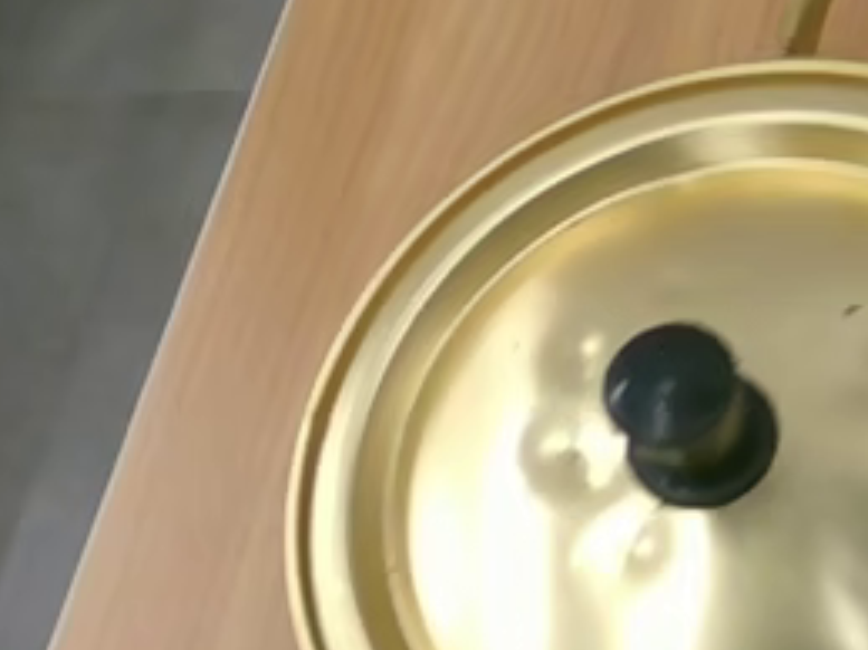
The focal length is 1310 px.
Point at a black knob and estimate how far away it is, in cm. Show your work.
Position in the image: (695, 423)
Edge pixels: (628, 445), (748, 385)
Span in pixels = sqrt((748 - 628)^2 + (445 - 385)^2) = 134 px
Real span ≈ 2.2 cm
Depth = focal length * real span / span in pixels = 1310 * 2.2 / 134 = 21.5 cm
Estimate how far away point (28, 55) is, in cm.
174.6
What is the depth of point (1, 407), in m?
1.531
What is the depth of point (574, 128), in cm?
27.7
